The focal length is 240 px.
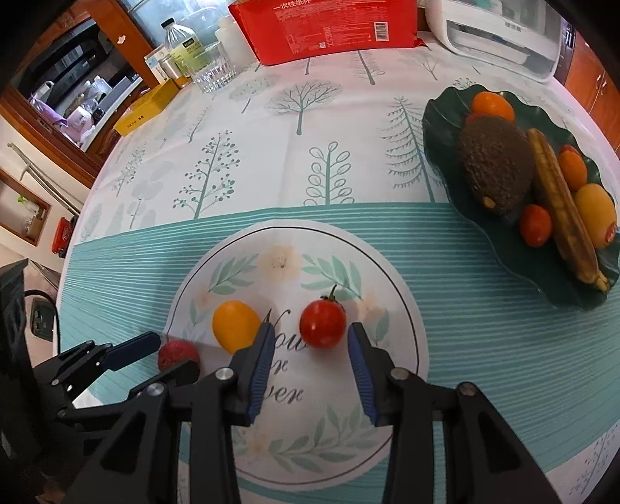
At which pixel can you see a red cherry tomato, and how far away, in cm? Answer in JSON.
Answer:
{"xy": [322, 323], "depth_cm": 12.7}

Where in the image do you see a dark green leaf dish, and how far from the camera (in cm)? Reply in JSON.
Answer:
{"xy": [442, 128], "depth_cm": 14.7}

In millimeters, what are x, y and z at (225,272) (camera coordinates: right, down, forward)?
(-67, 5, 178)

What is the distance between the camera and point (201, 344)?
0.536ft

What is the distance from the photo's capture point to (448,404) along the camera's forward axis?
0.207ft

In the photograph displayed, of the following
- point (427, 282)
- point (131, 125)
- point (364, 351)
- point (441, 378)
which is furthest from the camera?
point (131, 125)

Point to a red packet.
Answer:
(325, 28)

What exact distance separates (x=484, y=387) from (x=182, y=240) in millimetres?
274

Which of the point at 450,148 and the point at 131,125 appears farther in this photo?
the point at 131,125

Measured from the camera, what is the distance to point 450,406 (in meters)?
0.062

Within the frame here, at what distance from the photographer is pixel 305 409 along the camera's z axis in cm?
13.2

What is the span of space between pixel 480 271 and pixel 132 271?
0.328 metres

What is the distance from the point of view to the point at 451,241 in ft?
0.468

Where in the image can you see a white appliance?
[500, 30]

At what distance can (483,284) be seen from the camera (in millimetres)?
128

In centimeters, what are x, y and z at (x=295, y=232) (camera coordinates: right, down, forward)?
(-1.1, -2.5, 17.4)

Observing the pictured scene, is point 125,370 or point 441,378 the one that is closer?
point 441,378

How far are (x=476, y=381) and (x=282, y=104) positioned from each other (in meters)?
0.332

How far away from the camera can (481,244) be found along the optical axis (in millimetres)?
136

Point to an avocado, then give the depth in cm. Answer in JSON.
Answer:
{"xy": [495, 165], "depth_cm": 10.2}

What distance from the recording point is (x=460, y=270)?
0.136 meters

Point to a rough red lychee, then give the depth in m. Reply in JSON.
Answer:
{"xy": [178, 355], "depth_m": 0.141}

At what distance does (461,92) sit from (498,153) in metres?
0.127
